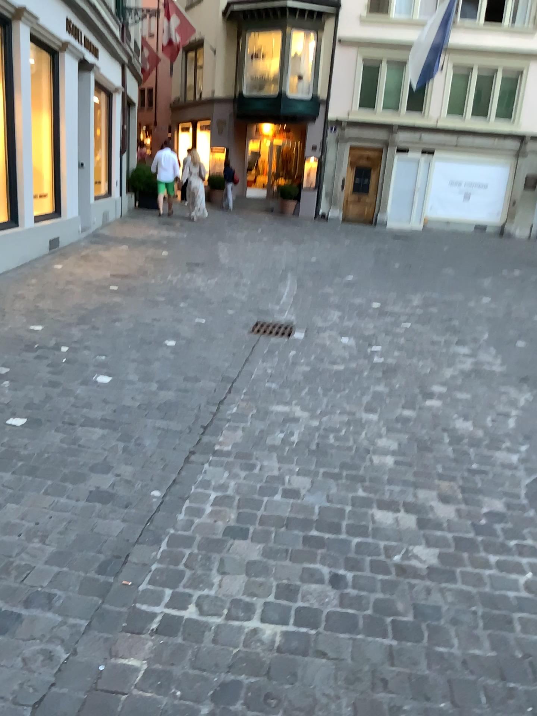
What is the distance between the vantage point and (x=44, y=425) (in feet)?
9.66

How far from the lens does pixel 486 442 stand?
2992 millimetres

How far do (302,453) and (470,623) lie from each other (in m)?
1.22

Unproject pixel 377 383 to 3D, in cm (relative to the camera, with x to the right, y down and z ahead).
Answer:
(72, 22, 388)

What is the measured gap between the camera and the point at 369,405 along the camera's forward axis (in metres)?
3.53

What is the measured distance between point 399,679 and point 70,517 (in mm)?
1300

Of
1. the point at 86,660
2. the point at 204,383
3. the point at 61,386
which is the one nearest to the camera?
the point at 86,660

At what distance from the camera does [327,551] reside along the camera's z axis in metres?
2.17

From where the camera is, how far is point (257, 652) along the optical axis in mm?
1680

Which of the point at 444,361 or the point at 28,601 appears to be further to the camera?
the point at 444,361

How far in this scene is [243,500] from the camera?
8.17 feet

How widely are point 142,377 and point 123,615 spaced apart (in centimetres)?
208

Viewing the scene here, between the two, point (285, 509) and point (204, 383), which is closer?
point (285, 509)

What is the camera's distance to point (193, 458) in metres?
2.81

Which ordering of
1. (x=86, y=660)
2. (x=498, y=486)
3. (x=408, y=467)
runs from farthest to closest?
(x=408, y=467) > (x=498, y=486) > (x=86, y=660)

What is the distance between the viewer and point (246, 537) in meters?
2.24

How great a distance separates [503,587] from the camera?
202cm

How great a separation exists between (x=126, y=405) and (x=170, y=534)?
4.03 feet

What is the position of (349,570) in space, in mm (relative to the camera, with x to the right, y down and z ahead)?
(285, 765, 2066)

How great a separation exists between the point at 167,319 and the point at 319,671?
348cm

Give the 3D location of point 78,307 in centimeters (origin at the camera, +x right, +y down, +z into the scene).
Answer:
(-152, -34, 477)

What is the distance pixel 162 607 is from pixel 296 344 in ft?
9.72

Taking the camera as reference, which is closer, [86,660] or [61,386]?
[86,660]
